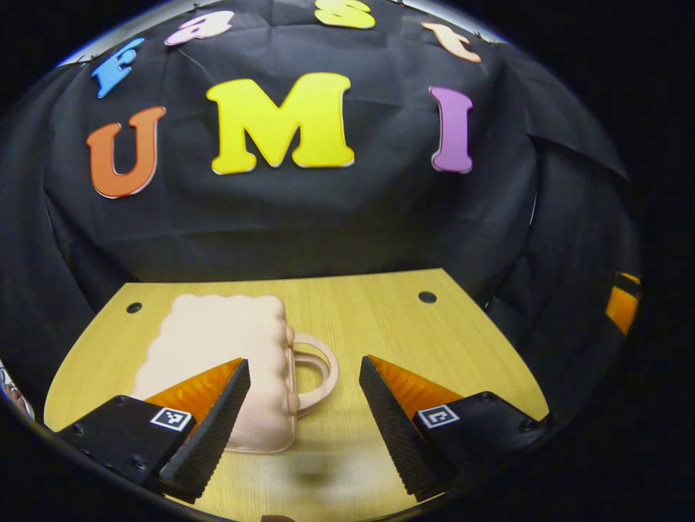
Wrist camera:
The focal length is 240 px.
Please report the distance between the lens and the pale wooden table at 397,341.

About 0.436 m.

Which is nearer to us in this shot, pixel 420,386 or pixel 407,119?

It's pixel 420,386.

what depth is pixel 191,275 at

Roughly 0.545 m.

Can you measure pixel 420,386 to pixel 191,275?

0.656 m

How far is pixel 226,120 away from the pale wooden table at 397,341?

It's about 0.671 m.

Along the viewing direction, how far away is pixel 226,120?

That's 0.385 m.

